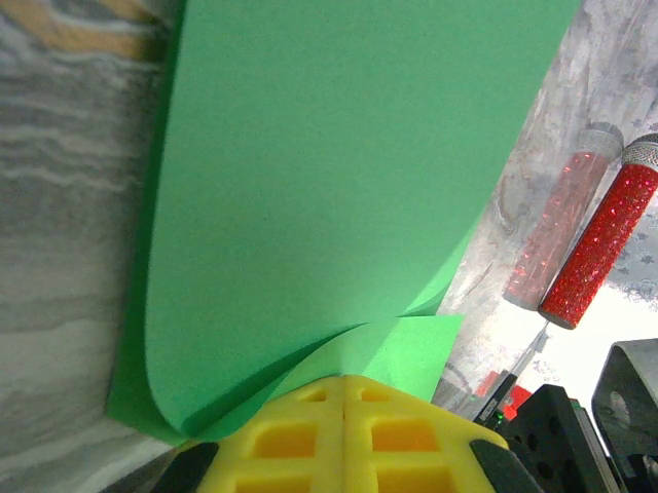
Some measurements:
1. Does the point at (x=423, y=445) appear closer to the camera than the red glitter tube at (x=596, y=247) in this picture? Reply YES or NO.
YES
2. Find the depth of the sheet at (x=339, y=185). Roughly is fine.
7 cm
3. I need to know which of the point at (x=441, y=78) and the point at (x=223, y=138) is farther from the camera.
The point at (x=441, y=78)
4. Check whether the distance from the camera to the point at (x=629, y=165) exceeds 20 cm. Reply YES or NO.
YES
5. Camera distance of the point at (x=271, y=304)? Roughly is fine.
7 cm
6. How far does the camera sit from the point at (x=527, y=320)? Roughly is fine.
40 cm
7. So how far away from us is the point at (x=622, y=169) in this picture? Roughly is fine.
43 cm
